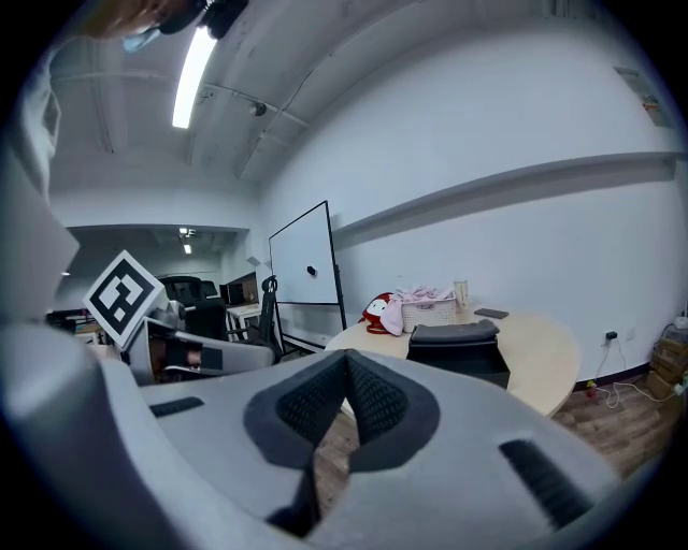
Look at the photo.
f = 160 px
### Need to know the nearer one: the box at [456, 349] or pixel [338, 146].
the box at [456, 349]

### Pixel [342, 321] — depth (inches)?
49.6 in

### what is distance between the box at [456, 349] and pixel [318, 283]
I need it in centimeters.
120.9 cm

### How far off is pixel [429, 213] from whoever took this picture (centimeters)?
103.4 cm

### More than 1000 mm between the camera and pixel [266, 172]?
yes

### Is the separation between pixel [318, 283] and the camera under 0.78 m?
no

